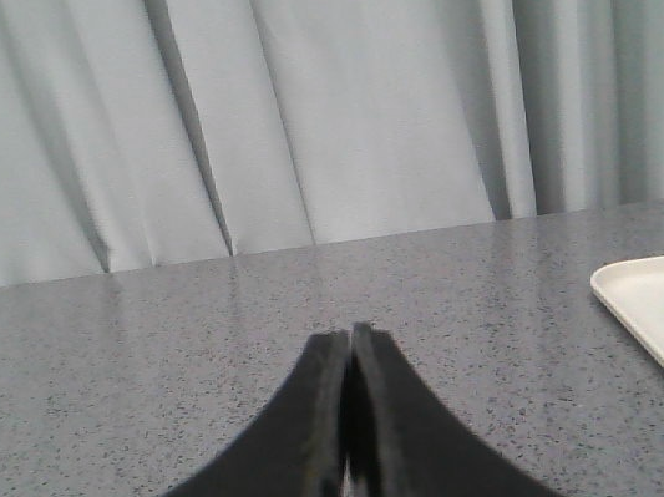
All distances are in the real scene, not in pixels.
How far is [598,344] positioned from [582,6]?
37.1 cm

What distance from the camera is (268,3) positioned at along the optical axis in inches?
23.78

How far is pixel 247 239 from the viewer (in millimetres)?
655

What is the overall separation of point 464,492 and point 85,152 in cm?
65.1

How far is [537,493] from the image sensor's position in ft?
0.22

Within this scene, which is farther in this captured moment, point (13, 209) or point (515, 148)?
point (13, 209)

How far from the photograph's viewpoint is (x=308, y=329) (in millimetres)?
442

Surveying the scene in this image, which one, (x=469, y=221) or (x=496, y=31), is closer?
(x=496, y=31)

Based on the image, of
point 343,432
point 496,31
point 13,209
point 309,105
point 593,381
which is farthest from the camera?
point 13,209

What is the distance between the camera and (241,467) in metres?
0.07

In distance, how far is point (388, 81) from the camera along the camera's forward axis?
592mm

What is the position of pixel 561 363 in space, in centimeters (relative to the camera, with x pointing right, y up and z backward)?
(12.7, -6.4, -33.9)

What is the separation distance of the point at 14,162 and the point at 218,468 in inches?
26.14

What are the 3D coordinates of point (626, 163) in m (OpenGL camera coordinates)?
(0.313, 0.090, -0.644)

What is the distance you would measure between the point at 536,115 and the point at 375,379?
590 mm

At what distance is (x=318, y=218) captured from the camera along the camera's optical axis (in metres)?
0.65

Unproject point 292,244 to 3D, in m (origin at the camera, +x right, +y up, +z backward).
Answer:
(-0.043, 0.004, -0.655)

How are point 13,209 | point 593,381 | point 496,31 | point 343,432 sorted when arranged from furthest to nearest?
point 13,209 → point 496,31 → point 593,381 → point 343,432

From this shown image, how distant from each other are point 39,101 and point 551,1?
0.52m

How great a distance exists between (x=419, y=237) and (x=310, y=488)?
1.820 feet

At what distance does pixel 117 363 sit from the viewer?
0.44 m

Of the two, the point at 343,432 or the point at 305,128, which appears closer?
the point at 343,432

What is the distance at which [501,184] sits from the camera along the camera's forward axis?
0.64 m
